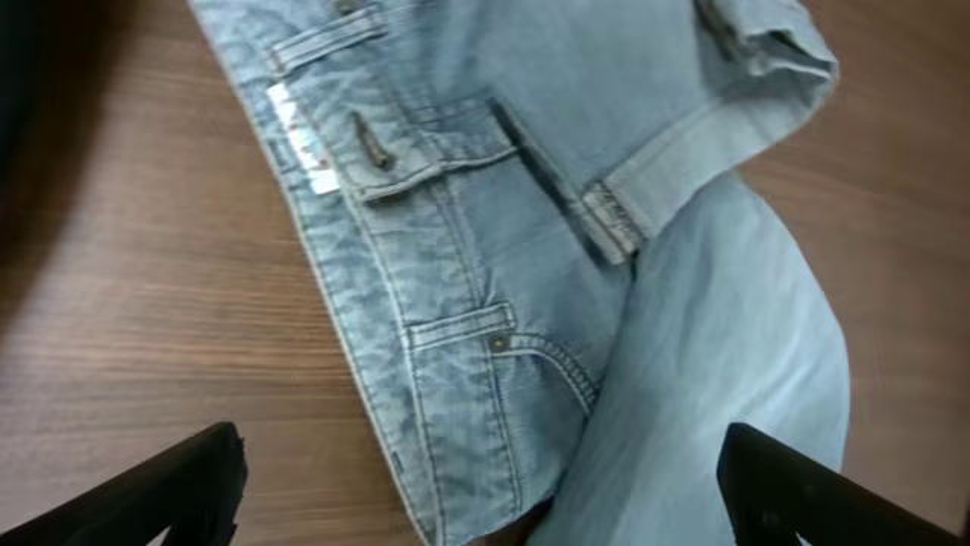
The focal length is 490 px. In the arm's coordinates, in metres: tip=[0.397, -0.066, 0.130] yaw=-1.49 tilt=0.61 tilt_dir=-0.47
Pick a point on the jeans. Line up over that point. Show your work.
Jeans: pixel (500, 135)
Going straight down, the gripper lands at: (381, 365)
Gap right in the image: about 0.058 m
Gap up in the image: about 0.113 m
Image right, in the arm's axes = (cos(yaw), sin(yaw)) = (cos(-1.49), sin(-1.49)) = (0.081, -0.997)
Image up, in the arm's axes = (-sin(yaw), cos(yaw)) = (0.997, 0.081)
Move = gap right * image right + gap up * image up = 0.058 * (0.081, -0.997) + 0.113 * (0.997, 0.081) = (0.117, -0.049) m
Goal = tip + move = (0.397, -0.066) + (0.117, -0.049) = (0.514, -0.115) m
Distance to move = sqrt(0.117^2 + (-0.049)^2) = 0.127 m
Lined up before the move (within 0.02 m)? 0.127 >= 0.02, so no
